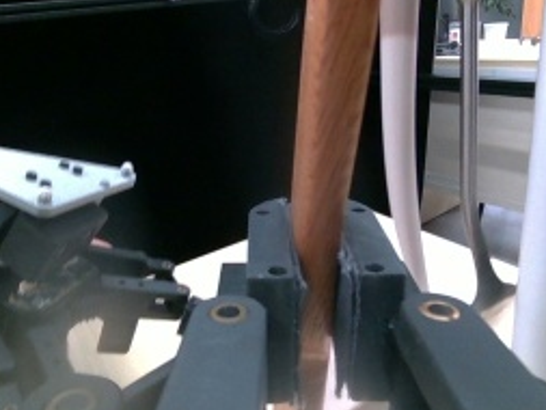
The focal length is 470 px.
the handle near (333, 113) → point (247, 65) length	145 centimetres
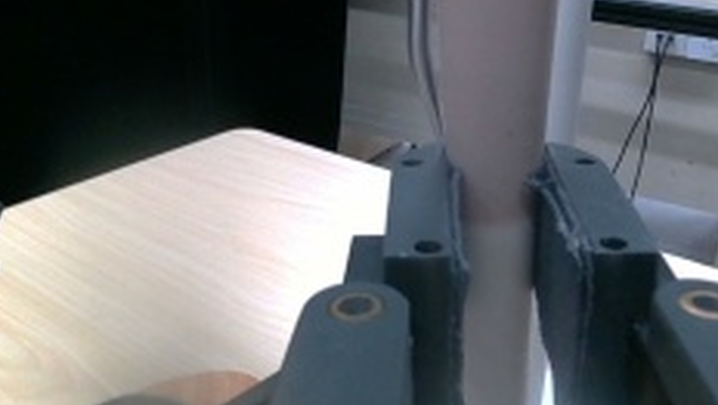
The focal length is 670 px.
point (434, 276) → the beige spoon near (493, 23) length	3 centimetres
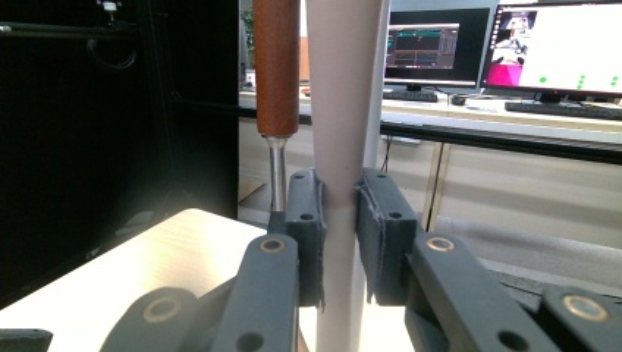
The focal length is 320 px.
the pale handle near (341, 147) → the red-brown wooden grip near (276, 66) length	9 centimetres
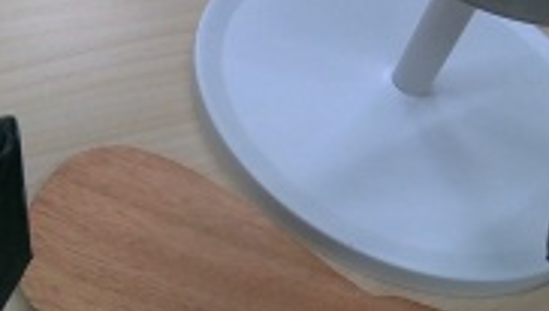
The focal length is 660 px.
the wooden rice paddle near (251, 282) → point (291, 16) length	14 centimetres
